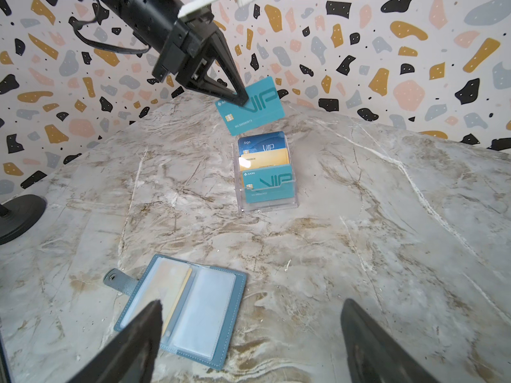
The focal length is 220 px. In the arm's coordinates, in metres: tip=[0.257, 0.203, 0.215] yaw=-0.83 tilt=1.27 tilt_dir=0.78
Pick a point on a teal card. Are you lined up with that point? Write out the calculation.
Teal card: pixel (262, 110)
Going straight down, the gripper lands at: (275, 378)
Gap right in the picture ≈ 0.012 m (measured parallel to the ground, though from here the point appears left of the landing spot)
Gap up in the picture ≈ 0.246 m
Picture right, in the arm's axes = (cos(yaw), sin(yaw)) = (cos(-0.83), sin(-0.83)) = (0.675, -0.738)
Picture up, in the arm's axes = (-sin(yaw), cos(yaw)) = (0.738, 0.675)
Move = gap right * picture right + gap up * picture up = 0.012 * (0.675, -0.738) + 0.246 * (0.738, 0.675) = (0.190, 0.157) m
Target = tip + move = (0.257, 0.203) + (0.190, 0.157) = (0.447, 0.360) m
Length of the move = sqrt(0.190^2 + 0.157^2) = 0.246 m
Lined up (within 0.02 m)? 0.246 >= 0.02, so no
